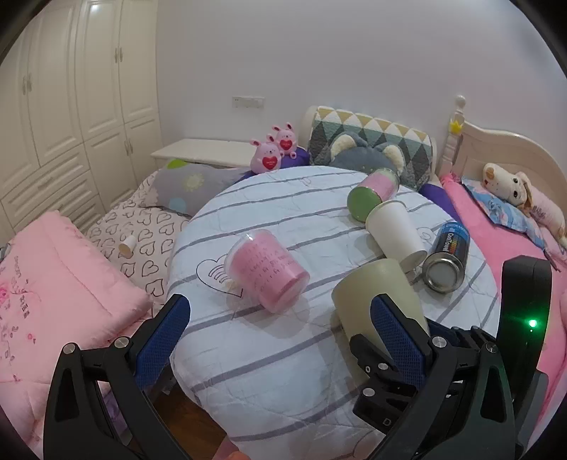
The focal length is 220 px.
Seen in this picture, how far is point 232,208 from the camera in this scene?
35.4 cm

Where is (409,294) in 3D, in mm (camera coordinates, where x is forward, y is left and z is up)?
(157, -111, -52)

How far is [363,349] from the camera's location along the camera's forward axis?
13.7cm

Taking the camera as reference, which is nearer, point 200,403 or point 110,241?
point 200,403

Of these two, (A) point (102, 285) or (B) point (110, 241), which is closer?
(A) point (102, 285)

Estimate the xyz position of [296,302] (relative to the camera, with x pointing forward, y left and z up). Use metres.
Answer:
(0.224, -0.019, -0.075)

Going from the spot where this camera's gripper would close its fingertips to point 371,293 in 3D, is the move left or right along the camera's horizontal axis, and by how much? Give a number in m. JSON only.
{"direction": "right", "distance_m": 0.075}

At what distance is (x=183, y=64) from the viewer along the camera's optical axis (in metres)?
1.156

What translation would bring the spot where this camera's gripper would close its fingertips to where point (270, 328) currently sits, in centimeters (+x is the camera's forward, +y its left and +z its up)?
(6.8, 0.8, -5.9)

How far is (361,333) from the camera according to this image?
15.4cm

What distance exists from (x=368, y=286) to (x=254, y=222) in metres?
0.207

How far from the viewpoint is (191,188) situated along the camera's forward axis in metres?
1.021

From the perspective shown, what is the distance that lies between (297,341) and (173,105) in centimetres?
187.9

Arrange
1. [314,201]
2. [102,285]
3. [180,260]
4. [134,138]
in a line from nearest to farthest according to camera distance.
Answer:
[180,260] → [314,201] → [102,285] → [134,138]

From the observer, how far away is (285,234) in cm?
31.2

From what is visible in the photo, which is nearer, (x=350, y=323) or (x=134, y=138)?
(x=350, y=323)

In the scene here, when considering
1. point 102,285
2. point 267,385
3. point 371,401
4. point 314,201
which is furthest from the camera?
point 102,285

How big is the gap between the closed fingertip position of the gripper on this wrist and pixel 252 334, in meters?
0.092

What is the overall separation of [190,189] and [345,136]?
0.795m

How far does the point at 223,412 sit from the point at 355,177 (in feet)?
1.660

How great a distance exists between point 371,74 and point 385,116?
252mm

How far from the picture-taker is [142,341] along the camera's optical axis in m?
0.065

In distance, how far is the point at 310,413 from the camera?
0.438ft

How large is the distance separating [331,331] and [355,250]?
0.436 feet

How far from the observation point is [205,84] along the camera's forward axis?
4.003ft

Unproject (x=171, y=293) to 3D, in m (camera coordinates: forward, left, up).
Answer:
(0.228, 0.126, -0.072)

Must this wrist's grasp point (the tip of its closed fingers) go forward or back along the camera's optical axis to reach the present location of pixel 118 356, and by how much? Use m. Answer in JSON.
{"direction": "back", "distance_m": 0.077}
